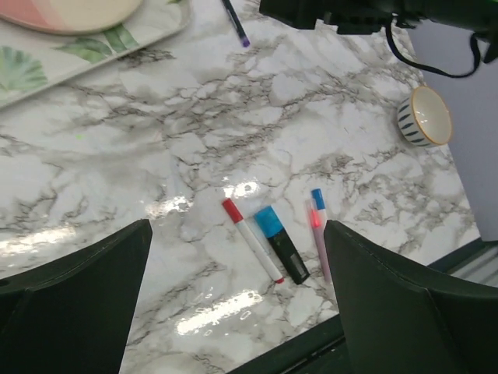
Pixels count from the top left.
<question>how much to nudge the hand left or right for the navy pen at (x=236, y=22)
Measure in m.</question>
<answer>0.015 m to the left</answer>
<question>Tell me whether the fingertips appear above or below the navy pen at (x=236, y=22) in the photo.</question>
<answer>below</answer>
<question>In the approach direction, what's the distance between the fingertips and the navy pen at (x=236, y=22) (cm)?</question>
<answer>38.5 cm</answer>
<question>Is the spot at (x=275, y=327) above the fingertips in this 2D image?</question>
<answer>no</answer>
